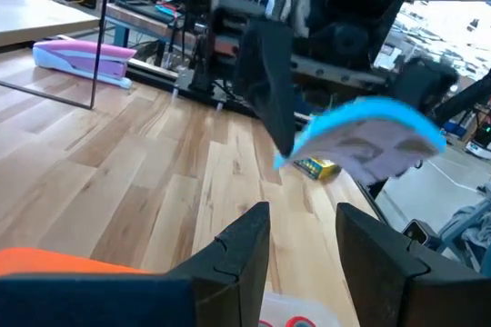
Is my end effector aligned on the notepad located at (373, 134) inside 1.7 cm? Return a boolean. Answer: false
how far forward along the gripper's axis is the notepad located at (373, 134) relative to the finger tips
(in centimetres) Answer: about 3.6 cm
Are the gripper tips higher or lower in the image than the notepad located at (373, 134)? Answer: lower
